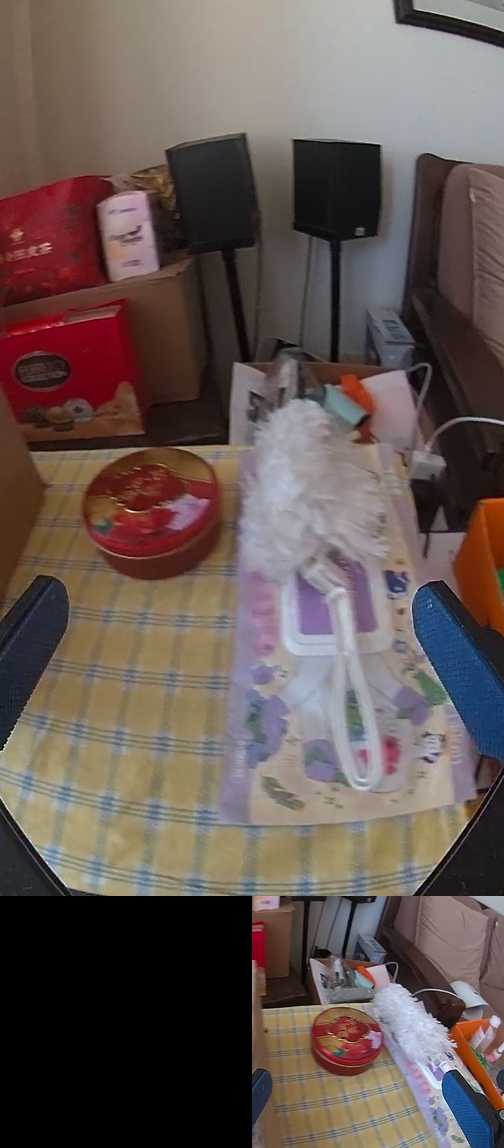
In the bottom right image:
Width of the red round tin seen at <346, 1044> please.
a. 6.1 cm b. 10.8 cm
b
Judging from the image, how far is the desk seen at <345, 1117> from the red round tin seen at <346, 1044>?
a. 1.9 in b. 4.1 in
b
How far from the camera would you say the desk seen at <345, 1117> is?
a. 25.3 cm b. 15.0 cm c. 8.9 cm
a
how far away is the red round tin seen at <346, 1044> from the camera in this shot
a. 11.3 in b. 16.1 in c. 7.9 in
a
